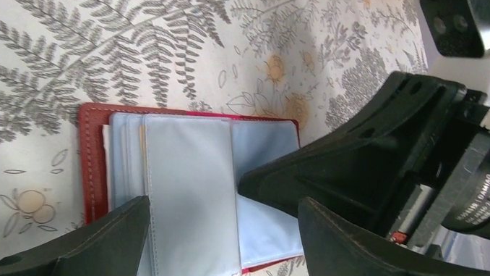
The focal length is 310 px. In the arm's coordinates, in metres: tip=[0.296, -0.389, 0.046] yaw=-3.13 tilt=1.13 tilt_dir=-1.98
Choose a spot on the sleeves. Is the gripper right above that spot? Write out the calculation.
Sleeves: at (188, 195)
Spot straight below the gripper: (189, 200)
Gap right in the image ≈ -0.001 m
Gap up in the image ≈ 0.003 m
Image right, in the arm's axes = (cos(yaw), sin(yaw)) = (cos(-3.13), sin(-3.13)) = (-1.000, -0.012)
Image up, in the arm's axes = (-sin(yaw), cos(yaw)) = (0.012, -1.000)
Move = gap right · image right + gap up · image up = -0.001 · (-1.000, -0.012) + 0.003 · (0.012, -1.000) = (0.001, -0.003) m
Goal = tip + move = (0.296, -0.389) + (0.001, -0.003) = (0.297, -0.392) m
Length of the move = √(0.001² + (-0.003)²) = 0.003 m
Lined up (within 0.02 m)? 0.003 < 0.02, so yes
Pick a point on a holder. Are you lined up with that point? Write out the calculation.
Holder: at (90, 159)
Spot straight below the gripper: (189, 200)
Gap right in the image ≈ -0.051 m
Gap up in the image ≈ 0.021 m
Image right, in the arm's axes = (cos(yaw), sin(yaw)) = (cos(-3.13), sin(-3.13)) = (-1.000, -0.012)
Image up, in the arm's axes = (-sin(yaw), cos(yaw)) = (0.012, -1.000)
Move = gap right · image right + gap up · image up = -0.051 · (-1.000, -0.012) + 0.021 · (0.012, -1.000) = (0.051, -0.020) m
Goal = tip + move = (0.296, -0.389) + (0.051, -0.020) = (0.347, -0.409) m
Length of the move = √(0.051² + (-0.020)²) = 0.055 m
Lined up (within 0.02 m)? 0.055 ≥ 0.02, so no
